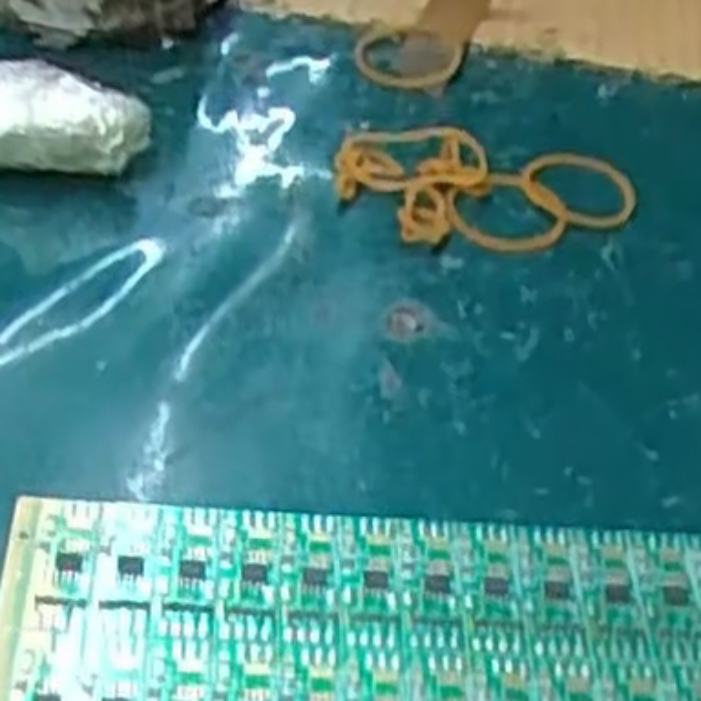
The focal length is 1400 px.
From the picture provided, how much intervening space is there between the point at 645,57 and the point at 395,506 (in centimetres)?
42.3

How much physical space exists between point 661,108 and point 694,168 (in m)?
0.031

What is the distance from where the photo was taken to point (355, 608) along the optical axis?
269 mm

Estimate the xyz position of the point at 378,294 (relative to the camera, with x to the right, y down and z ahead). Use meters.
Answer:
(0.007, -0.014, 0.343)

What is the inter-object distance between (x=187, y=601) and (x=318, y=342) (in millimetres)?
83

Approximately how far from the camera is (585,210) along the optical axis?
378 millimetres

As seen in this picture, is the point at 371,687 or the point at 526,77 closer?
the point at 371,687

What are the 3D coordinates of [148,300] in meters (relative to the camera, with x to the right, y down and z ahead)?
(-0.048, -0.012, 0.334)

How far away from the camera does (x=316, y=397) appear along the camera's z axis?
31.4 cm

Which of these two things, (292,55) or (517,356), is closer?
(517,356)

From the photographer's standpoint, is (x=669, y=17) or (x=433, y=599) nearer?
(x=433, y=599)

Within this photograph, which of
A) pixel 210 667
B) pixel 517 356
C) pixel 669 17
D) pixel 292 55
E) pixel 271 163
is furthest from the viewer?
pixel 669 17

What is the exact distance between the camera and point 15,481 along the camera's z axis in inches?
11.32

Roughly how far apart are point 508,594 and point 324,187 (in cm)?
13.7

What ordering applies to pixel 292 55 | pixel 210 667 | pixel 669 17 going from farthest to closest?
pixel 669 17 > pixel 292 55 > pixel 210 667

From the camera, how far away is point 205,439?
300 mm

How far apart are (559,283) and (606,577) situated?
3.75 inches

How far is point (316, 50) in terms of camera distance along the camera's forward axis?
427 mm

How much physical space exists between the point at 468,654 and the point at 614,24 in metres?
0.429

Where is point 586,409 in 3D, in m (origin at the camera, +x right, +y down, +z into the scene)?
(0.054, 0.014, 0.321)

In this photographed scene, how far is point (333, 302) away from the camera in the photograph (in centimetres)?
34.0

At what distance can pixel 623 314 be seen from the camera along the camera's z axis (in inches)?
13.71

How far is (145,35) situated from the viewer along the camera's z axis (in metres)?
0.412
